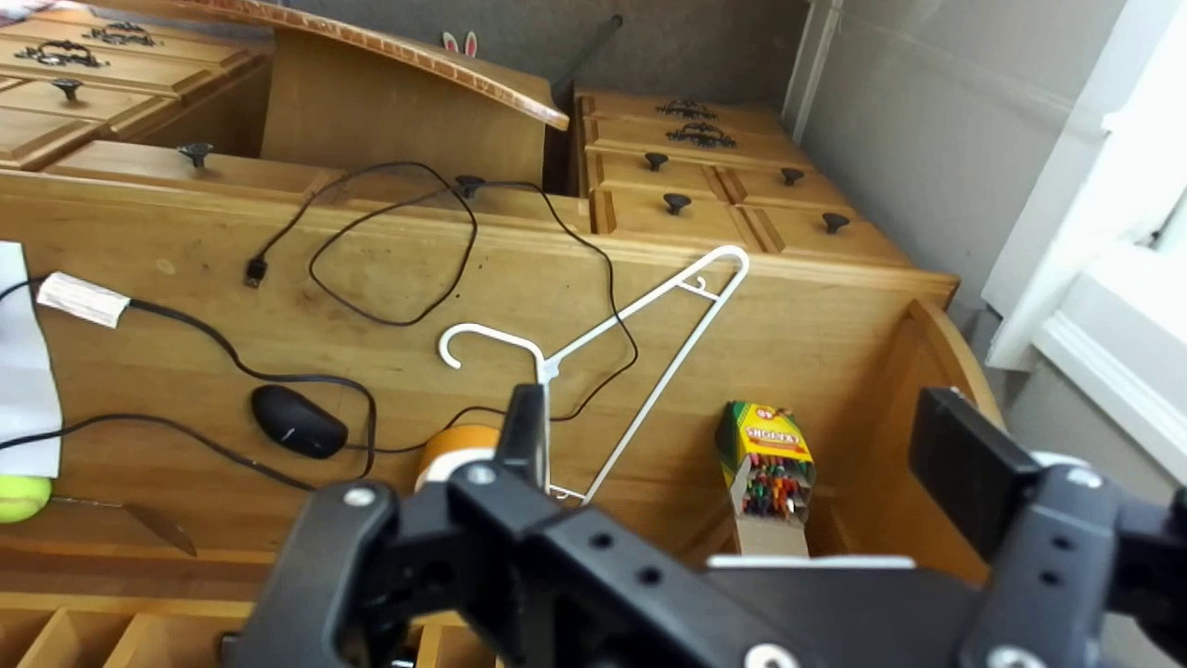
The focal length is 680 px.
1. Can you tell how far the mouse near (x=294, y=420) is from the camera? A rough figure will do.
71 cm.
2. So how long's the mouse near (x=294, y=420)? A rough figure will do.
11 cm.
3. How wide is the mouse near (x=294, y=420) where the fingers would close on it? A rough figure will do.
5 cm.
